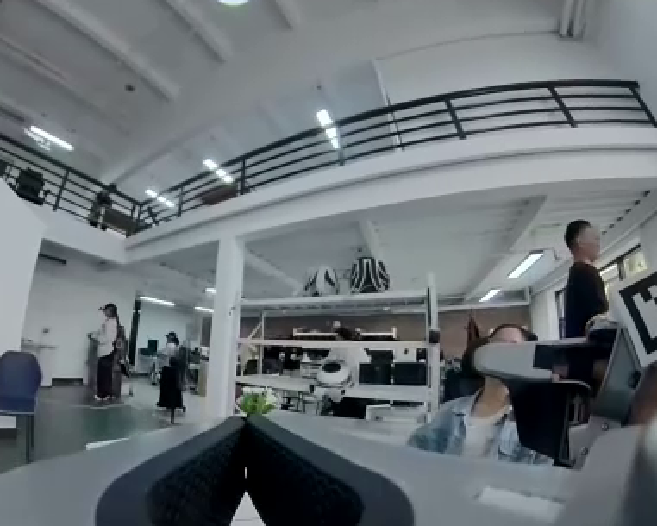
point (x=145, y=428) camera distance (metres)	2.24
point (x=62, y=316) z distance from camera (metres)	3.02
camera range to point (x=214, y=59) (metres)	4.18
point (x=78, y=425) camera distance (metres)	1.71
